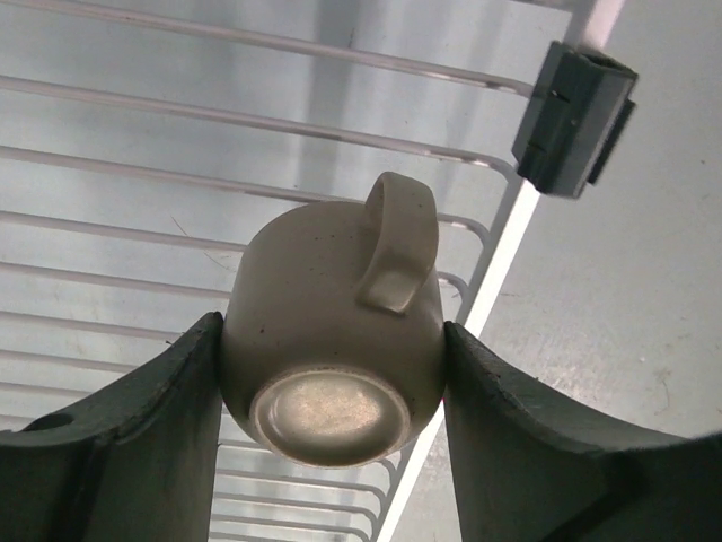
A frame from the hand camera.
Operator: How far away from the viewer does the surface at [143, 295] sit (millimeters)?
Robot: About 243 mm
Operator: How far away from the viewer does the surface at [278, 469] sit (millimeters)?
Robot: About 329 mm
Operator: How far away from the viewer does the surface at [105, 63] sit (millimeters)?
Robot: About 179 mm
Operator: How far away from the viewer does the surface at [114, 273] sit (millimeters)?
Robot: About 235 mm
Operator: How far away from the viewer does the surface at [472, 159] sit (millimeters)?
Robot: About 197 mm
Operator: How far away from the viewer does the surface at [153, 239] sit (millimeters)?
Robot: About 223 mm
